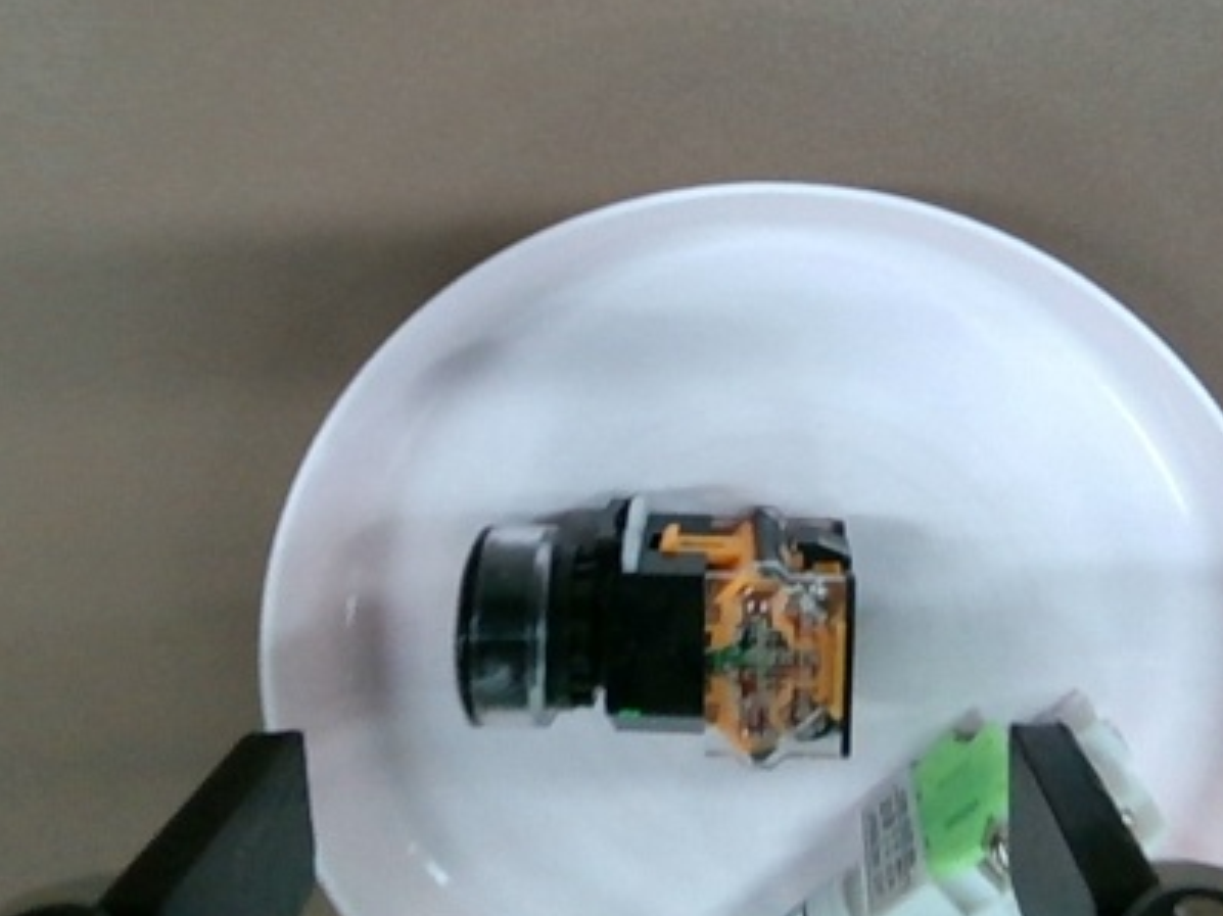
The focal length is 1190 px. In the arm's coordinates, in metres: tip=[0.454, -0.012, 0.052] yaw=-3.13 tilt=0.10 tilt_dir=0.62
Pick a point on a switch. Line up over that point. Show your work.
Switch: at (663, 635)
Spot straight below the gripper: (682, 649)
Offset right in the picture ≈ -0.003 m
Offset up in the picture ≈ 0.002 m
Picture right, in the arm's axes = (cos(yaw), sin(yaw)) = (cos(-3.13), sin(-3.13)) = (-1.000, -0.012)
Picture up, in the arm's axes = (-sin(yaw), cos(yaw)) = (0.012, -1.000)
Move = offset right · picture right + offset up · picture up = -0.003 · (-1.000, -0.012) + 0.002 · (0.012, -1.000) = (0.003, -0.002) m
Goal = tip + move = (0.454, -0.012) + (0.003, -0.002) = (0.457, -0.014) m
Distance to move = √(0.003² + (-0.002)²) = 0.004 m
Lined up to begin with (within 0.02 m)? 0.004 < 0.02, so yes
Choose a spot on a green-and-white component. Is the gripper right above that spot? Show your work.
Green-and-white component: at (921, 905)
Spot straight below the gripper: (682, 649)
Offset right in the picture ≈ 0.039 m
Offset up in the picture ≈ -0.042 m
Picture right, in the arm's axes = (cos(yaw), sin(yaw)) = (cos(-3.13), sin(-3.13)) = (-1.000, -0.012)
Picture up, in the arm's axes = (-sin(yaw), cos(yaw)) = (0.012, -1.000)
Move = offset right · picture right + offset up · picture up = 0.039 · (-1.000, -0.012) + (-0.042) · (0.012, -1.000) = (-0.040, 0.042) m
Goal = tip + move = (0.454, -0.012) + (-0.040, 0.042) = (0.414, 0.030) m
Distance to move = √((-0.040)² + 0.042²) = 0.058 m
Lined up (within 0.02 m)? 0.058 ≥ 0.02, so no
